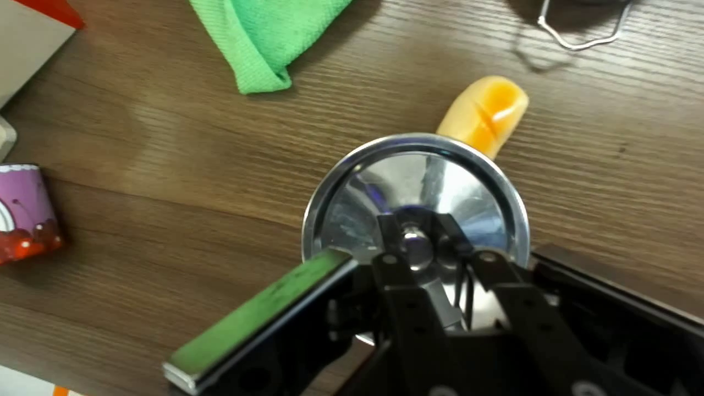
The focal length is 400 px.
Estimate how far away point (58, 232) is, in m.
0.273
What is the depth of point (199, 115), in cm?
25.4
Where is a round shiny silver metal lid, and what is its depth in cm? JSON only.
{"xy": [411, 169], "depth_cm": 17.7}
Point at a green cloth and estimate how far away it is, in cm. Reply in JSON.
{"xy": [262, 31], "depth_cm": 22.6}
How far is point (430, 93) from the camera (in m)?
0.227
